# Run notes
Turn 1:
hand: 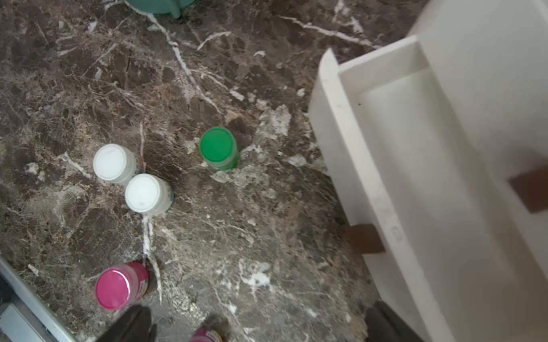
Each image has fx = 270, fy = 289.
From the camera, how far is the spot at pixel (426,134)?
Depth: 27.0cm.
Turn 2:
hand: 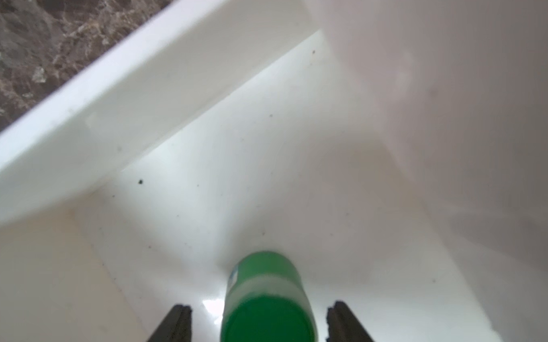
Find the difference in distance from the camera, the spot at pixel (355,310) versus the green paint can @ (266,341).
The gap is 4.6cm.
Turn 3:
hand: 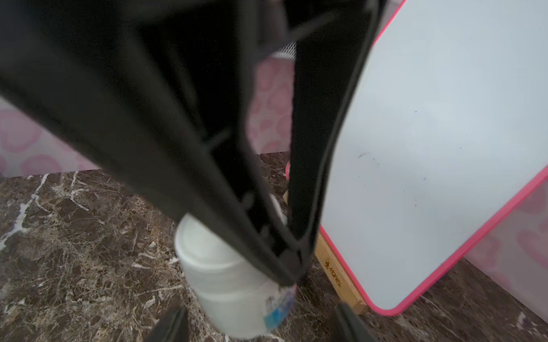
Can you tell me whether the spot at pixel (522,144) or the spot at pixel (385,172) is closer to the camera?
It's the spot at pixel (522,144).
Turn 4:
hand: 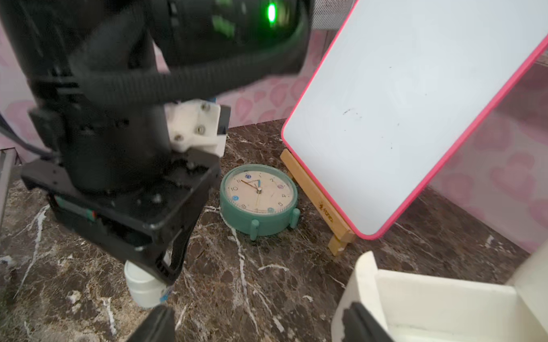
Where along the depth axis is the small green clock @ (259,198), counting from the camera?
42.1cm or so.
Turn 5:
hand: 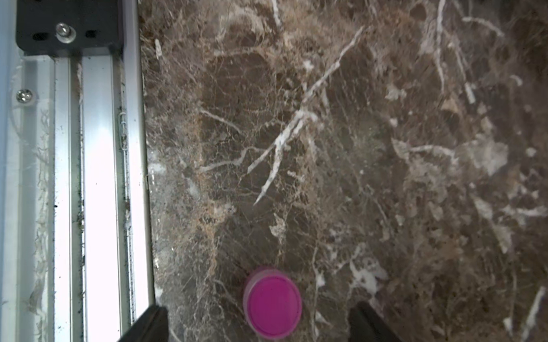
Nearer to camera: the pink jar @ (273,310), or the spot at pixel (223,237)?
I'd say the pink jar @ (273,310).
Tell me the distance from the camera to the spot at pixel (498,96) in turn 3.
Depth: 27.9cm.
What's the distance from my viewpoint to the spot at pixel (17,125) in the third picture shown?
I'd estimate 41.4cm.
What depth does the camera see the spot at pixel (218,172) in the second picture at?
Depth: 12.1cm.
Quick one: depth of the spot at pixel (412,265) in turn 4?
About 41.0cm.
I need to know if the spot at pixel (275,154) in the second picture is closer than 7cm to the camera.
no
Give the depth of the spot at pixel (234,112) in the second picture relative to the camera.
11.9cm, roughly.
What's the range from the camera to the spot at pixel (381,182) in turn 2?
Approximately 12.7cm.
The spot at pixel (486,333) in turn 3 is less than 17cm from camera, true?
no
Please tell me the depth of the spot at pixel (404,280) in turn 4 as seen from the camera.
The depth is 20.2cm.
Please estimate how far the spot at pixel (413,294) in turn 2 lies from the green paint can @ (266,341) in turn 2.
The distance is about 8.3cm.
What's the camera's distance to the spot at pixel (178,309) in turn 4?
The depth is 30.0cm.
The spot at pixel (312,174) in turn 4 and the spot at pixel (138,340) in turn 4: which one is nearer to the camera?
The closer one is the spot at pixel (138,340) in turn 4.
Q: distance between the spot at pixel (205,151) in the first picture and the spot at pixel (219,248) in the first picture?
Around 8.9cm, point to point.
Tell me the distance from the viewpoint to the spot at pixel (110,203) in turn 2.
Close to 11.9cm.
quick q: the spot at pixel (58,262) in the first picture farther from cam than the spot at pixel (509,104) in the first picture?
yes
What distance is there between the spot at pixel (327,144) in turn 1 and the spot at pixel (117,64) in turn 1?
24.7cm
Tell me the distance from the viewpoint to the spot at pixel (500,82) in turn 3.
Around 28.1cm.
